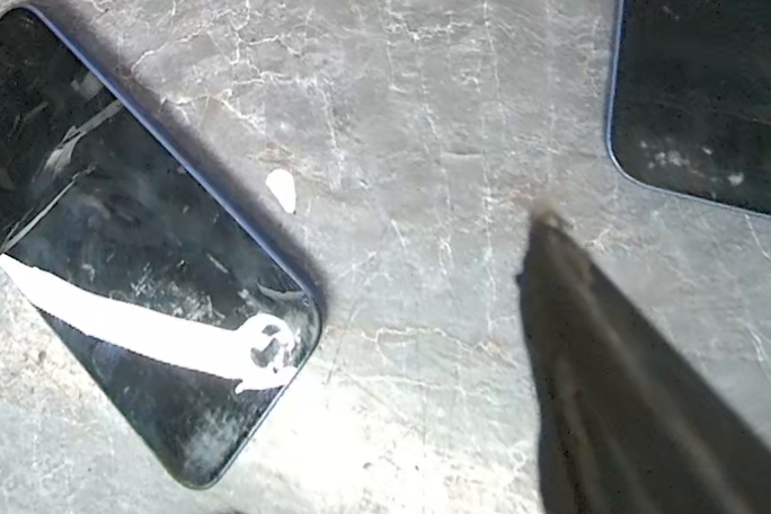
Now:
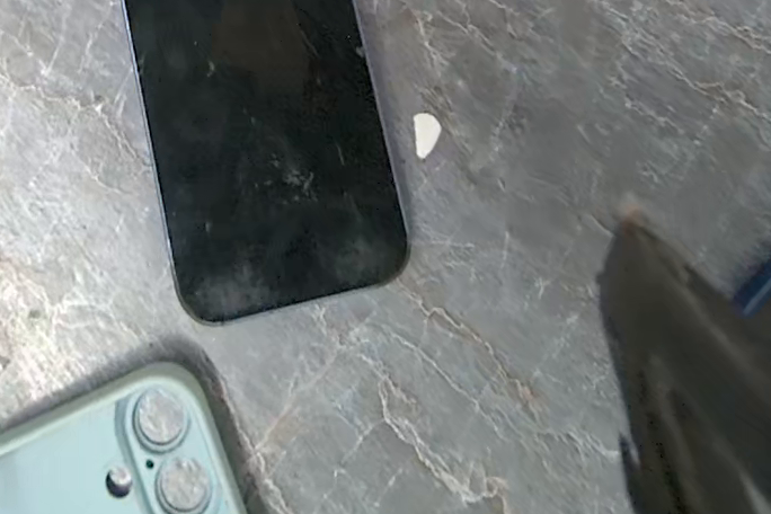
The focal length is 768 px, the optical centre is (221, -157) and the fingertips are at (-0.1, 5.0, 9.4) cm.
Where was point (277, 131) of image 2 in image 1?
[164, 282]
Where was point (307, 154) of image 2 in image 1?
[195, 285]
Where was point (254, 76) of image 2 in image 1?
[125, 246]
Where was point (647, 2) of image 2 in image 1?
out of view
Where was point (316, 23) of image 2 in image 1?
[139, 172]
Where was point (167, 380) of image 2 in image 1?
out of view
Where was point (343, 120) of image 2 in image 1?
[205, 234]
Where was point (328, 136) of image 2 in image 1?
[202, 256]
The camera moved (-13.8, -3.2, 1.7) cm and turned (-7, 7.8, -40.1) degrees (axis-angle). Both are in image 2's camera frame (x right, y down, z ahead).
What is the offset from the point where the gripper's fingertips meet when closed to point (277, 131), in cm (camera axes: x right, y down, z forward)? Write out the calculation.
In image 1: (164, 282)
Lens distortion: small
Without the rotation = (164, 282) rotated by (7, -7.8, 40.1) degrees = (-167, 17)
Disparity in x = -167 − 277 = -444 px
Pixels from centre = -167 − 221 = -388 px
Depth = (focal length × move right − pixels from centre × move ahead) ÷ disparity = (768 × (-13.8) − (-388) × 1.7) ÷ (-444) = (-10598.4 − (-659.6)) ÷ (-444) = -9938.8 ÷ (-444) = 22.4 cm
Right of the camera ≈ 1.6 cm
Down from the camera ≈ 7.9 cm
From the fingertips = (right, down, depth) − fingertips = (1.6, 7.9, 22.4) − (-0.1, 5.0, 9.4) = (1.7, 2.9, 13.0) cm
If I closed now, would that point be between the fingertips? no
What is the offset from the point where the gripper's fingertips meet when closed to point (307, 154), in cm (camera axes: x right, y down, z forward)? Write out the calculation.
In image 1: (195, 285)
Lens distortion: small
Without the rotation = (195, 285) rotated by (7, -7.8, 40.1) degrees = (-143, 38)
Disparity in x = -143 − 307 = -450 px
Pixels from centre = -143 − 221 = -364 px
Depth = (focal length × move right − pixels from centre × move ahead) ÷ disparity = (768 × (-13.8) − (-364) × 1.7) ÷ (-450) = (-10598.4 − (-618.8)) ÷ (-450) = -9979.6 ÷ (-450) = 22.2 cm
Right of the camera ≈ 2.5 cm
Down from the camera ≈ 8.5 cm
From the fingertips = (right, down, depth) − fingertips = (2.5, 8.5, 22.2) − (-0.1, 5.0, 9.4) = (2.6, 3.5, 12.8) cm
If I closed now, would that point be between the fingertips? no
